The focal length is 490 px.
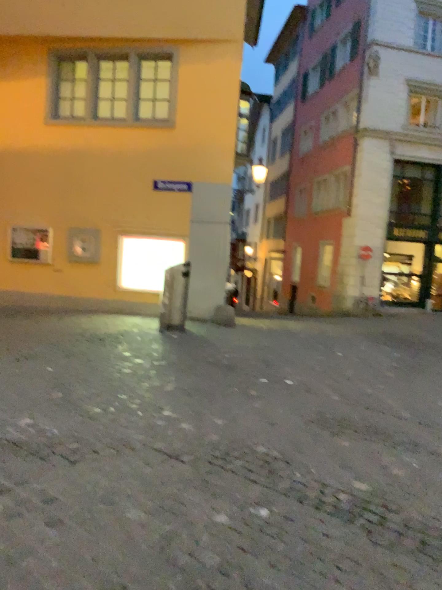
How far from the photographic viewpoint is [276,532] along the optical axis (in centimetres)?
233

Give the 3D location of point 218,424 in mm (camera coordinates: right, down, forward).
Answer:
(-11, 1054, 3811)

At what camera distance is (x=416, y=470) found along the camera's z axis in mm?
3193

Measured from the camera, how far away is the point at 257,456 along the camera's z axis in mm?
3229

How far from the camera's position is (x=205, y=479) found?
9.34ft

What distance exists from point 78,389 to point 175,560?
264 centimetres

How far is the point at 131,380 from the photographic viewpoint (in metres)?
4.88

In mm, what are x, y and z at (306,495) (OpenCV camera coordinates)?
(478, 1147, 2717)

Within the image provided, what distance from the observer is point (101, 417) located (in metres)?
3.80

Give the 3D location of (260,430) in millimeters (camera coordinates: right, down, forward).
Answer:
(304, 1080, 3717)

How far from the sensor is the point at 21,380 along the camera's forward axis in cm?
463

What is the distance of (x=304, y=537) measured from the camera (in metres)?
2.31

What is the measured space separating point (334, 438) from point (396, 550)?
4.67 feet

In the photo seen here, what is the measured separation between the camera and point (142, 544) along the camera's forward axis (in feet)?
7.14

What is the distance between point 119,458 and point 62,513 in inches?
27.5
